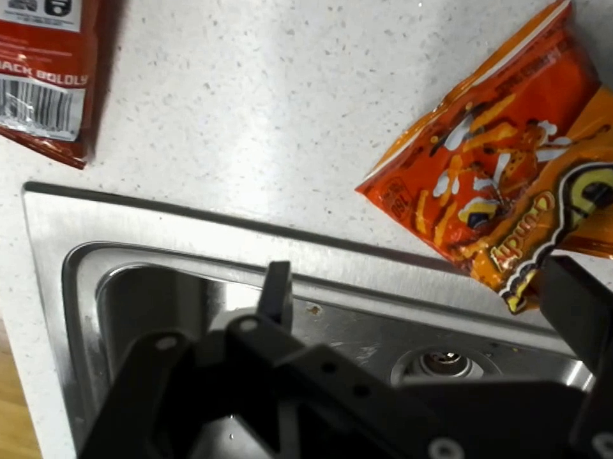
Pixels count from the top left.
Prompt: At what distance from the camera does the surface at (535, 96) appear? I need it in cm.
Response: Around 17.8 centimeters.

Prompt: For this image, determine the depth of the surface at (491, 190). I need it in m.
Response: Looks like 0.182 meters.

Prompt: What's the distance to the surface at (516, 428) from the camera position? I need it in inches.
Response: It's roughly 3.1 inches from the lens.

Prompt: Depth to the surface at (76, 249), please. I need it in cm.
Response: 31.8 centimeters or so.

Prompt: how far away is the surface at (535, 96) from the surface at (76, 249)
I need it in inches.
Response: I'd say 11.3 inches.

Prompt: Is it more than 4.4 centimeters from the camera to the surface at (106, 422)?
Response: yes

